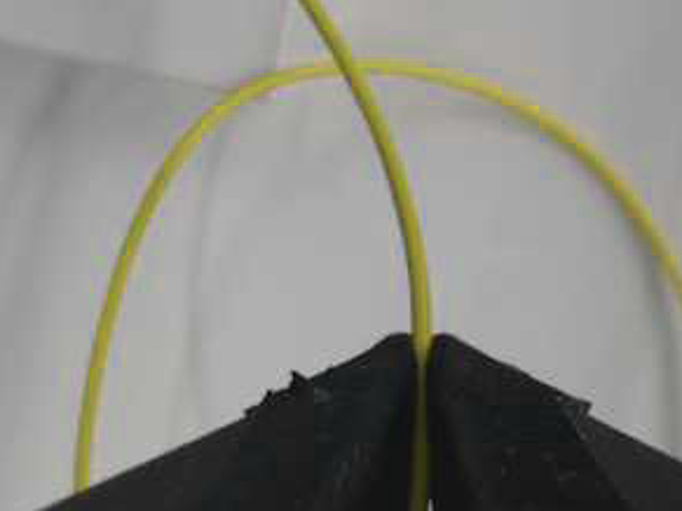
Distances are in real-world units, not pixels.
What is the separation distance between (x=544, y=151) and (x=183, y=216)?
6.0 cm

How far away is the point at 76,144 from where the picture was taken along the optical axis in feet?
0.80

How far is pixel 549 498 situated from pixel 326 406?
3.0cm

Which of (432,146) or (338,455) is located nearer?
(338,455)

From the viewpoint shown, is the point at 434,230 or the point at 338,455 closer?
the point at 338,455

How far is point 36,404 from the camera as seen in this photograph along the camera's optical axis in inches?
9.78

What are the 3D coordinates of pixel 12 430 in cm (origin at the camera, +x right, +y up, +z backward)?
(-5.4, -2.9, -24.9)

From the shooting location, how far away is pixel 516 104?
0.24 meters

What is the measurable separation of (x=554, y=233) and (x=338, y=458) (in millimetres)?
150

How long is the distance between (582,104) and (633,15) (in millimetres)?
17

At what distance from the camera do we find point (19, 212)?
0.24m

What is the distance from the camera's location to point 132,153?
0.24 m

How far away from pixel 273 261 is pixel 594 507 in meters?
0.16

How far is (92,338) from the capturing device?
0.811 feet

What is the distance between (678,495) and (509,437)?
0.02m

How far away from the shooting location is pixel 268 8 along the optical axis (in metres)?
0.22

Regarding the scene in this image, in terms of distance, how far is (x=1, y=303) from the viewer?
246 mm

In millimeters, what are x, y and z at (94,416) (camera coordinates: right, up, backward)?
(-41, -27, -248)

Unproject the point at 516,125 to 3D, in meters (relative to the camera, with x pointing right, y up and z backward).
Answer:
(0.029, 0.021, -0.245)

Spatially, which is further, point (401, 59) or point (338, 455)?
point (401, 59)

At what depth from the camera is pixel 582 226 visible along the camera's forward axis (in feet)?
0.81
